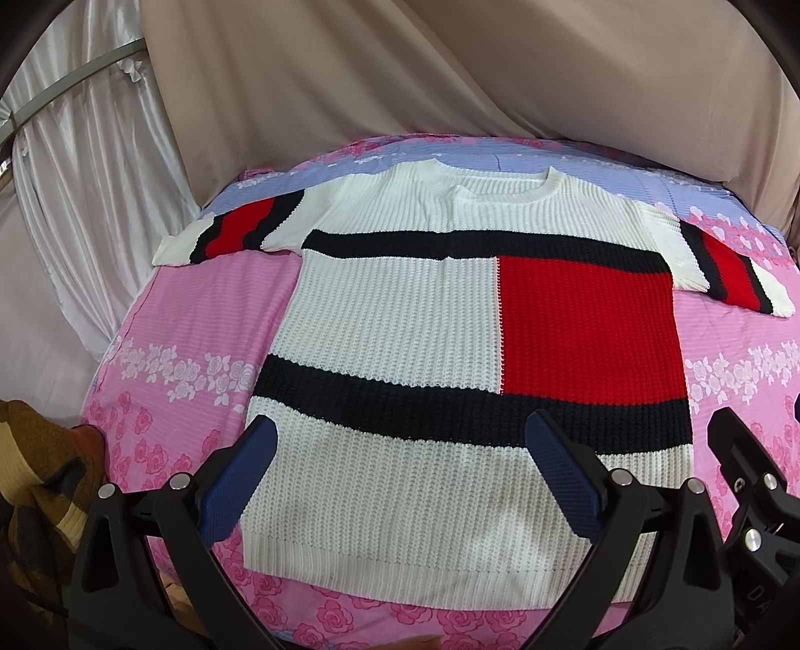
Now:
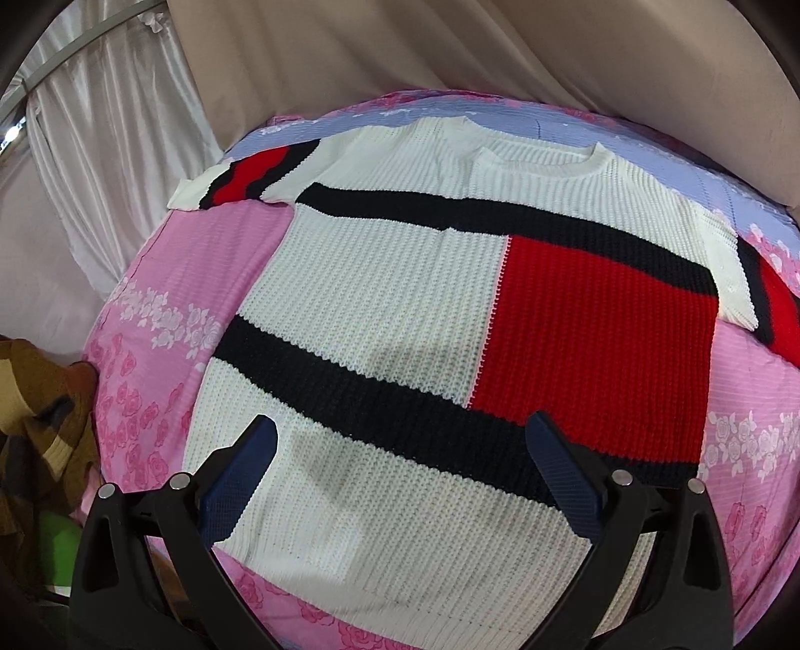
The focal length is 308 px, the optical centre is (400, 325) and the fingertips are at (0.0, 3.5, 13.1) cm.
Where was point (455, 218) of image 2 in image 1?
[449, 248]
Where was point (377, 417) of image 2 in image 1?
[428, 417]
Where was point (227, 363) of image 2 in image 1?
[271, 399]
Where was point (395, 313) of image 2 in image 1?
[421, 332]
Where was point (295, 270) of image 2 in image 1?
[319, 308]
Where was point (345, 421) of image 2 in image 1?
[400, 426]
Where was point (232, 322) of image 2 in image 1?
[266, 362]
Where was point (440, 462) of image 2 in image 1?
[491, 440]
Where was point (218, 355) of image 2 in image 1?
[259, 393]
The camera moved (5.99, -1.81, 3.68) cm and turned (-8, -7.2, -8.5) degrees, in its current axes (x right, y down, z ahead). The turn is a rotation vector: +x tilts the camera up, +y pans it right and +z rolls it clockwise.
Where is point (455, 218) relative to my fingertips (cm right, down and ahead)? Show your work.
Match in image 1: (449, 248)
Lens distortion: small
With the camera's turn undone = (449, 248) rotated by (8, 7.2, 8.5) degrees = (508, 209)
Shift in x = 508 - 455 = 53 px
Pixels from centre = 508 - 400 = 108 px
Depth = (focal length * move right - pixels from centre * move ahead) / shift = (308 * 5.99 - 108 * 3.68) / 53 = (1844.92 - 397.44) / 53 = 1447.48 / 53 = 27.3 cm
Right of the camera ~ 5.2 cm
Down from the camera ~ -10.0 cm
From the fingertips = (right, down, depth) - fingertips = (5.2, -10.0, 27.3) - (0.0, 3.5, 13.1) = (5.2, -13.5, 14.2) cm
Would the fingertips close on that exact spot? no
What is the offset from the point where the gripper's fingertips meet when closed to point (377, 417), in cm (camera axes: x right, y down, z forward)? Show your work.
Match in image 1: (428, 417)
Lens distortion: small
With the camera's turn undone = (428, 417) rotated by (8, 7.2, 8.5) degrees = (455, 379)
Shift in x = 455 - 377 = 78 px
Pixels from centre = 455 - 400 = 55 px
Depth = (focal length * move right - pixels from centre * move ahead) / shift = (308 * 5.99 - 55 * 3.68) / 78 = (1844.92 - 202.4) / 78 = 1642.52 / 78 = 21.1 cm
Right of the camera ~ -1.6 cm
Down from the camera ~ 6.5 cm
From the fingertips = (right, down, depth) - fingertips = (-1.6, 6.5, 21.1) - (0.0, 3.5, 13.1) = (-1.6, 3.0, 8.0) cm
Would the fingertips close on that exact spot? no
